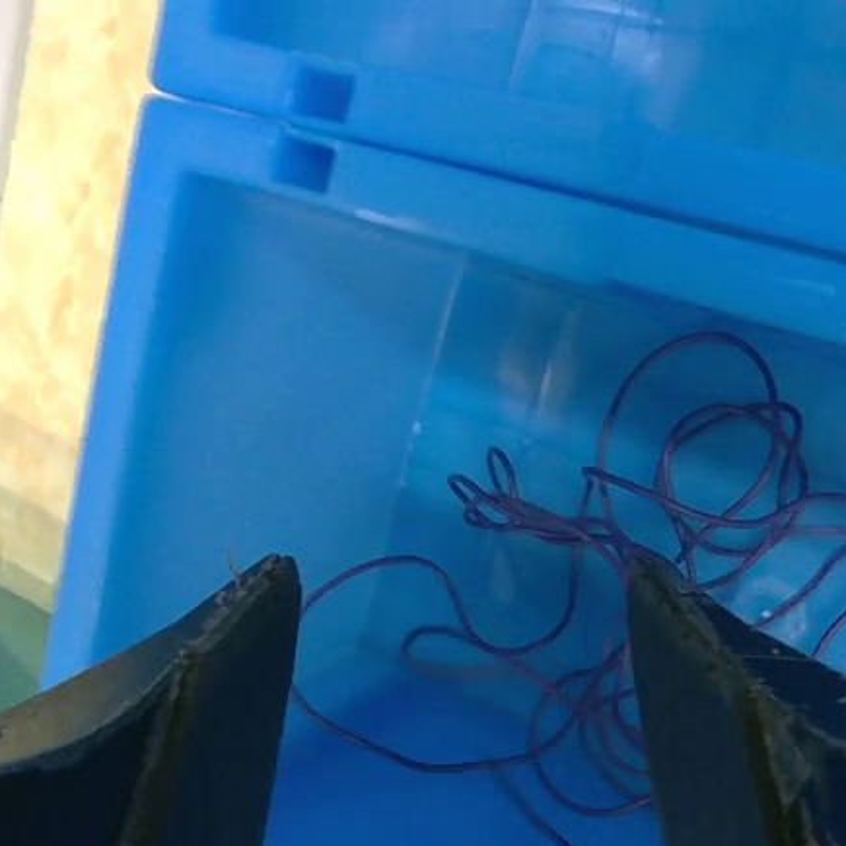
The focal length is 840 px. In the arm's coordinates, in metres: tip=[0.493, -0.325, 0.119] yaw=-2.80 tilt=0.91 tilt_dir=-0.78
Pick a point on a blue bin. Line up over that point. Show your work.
Blue bin: at (387, 310)
Where the gripper would land: (619, 518)
Offset right in the image ~ -0.045 m
Offset up in the image ~ 0.052 m
Image right, in the arm's axes = (cos(yaw), sin(yaw)) = (cos(-2.80), sin(-2.80)) = (-0.942, -0.335)
Image up, in the arm's axes = (-sin(yaw), cos(yaw)) = (0.335, -0.942)
Move = offset right * image right + offset up * image up = -0.045 * (-0.942, -0.335) + 0.052 * (0.335, -0.942) = (0.060, -0.034) m
Target = tip + move = (0.493, -0.325) + (0.060, -0.034) = (0.553, -0.359) m
Length of the move = sqrt(0.060**2 + (-0.034)**2) = 0.069 m
Already lined up (within 0.02 m)? 0.069 >= 0.02, so no
